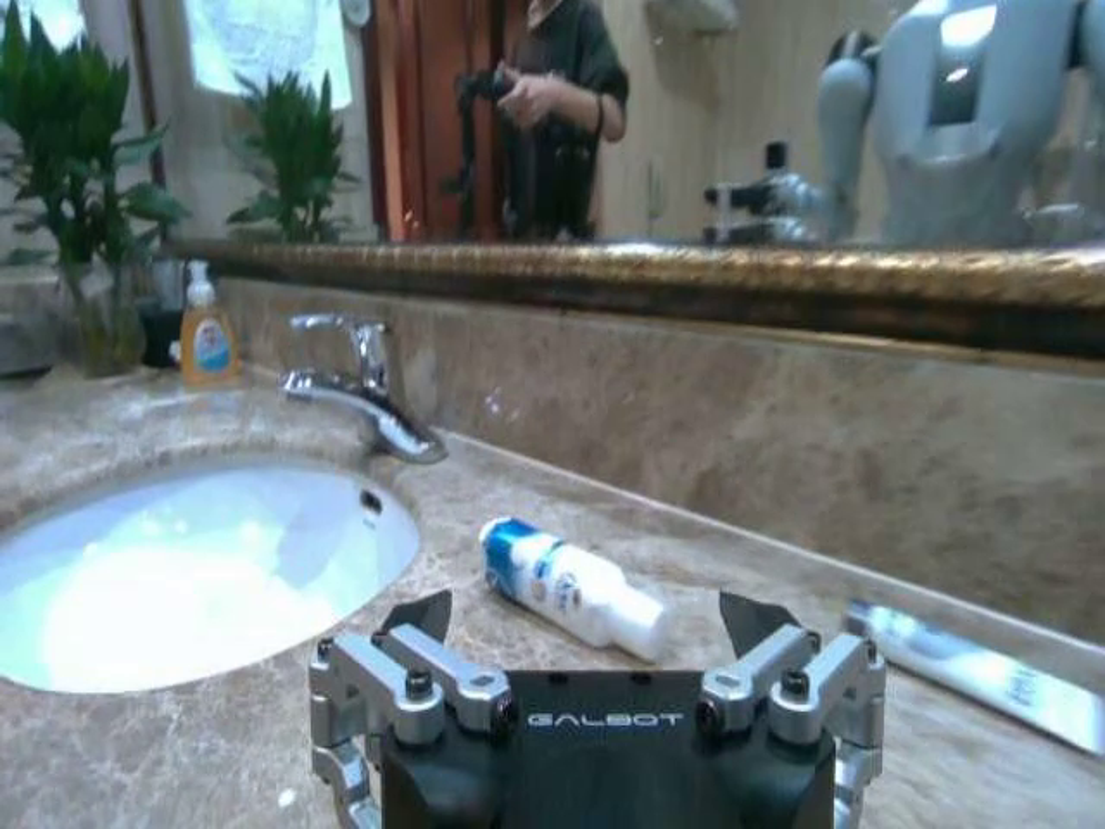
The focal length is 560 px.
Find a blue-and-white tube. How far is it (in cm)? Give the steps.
Pixel: (570, 586)
Endpoints: (480, 534), (666, 641)
Size in pixels = √((666 − 480)² + (641 − 534)²) = 215 px
Physical size ≈ 14.3 cm
Distance from the camera = focal length × physical size ÷ size in pixels = 560 × 14.3 ÷ 215 = 37.2 cm
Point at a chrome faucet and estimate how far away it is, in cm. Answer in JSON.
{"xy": [366, 394], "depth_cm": 62.7}
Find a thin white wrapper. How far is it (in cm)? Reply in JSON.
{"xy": [976, 664], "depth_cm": 30.2}
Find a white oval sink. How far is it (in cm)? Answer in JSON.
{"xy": [175, 589], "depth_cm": 48.1}
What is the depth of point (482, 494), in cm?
56.5
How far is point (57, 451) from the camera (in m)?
0.675
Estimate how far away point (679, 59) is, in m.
2.251
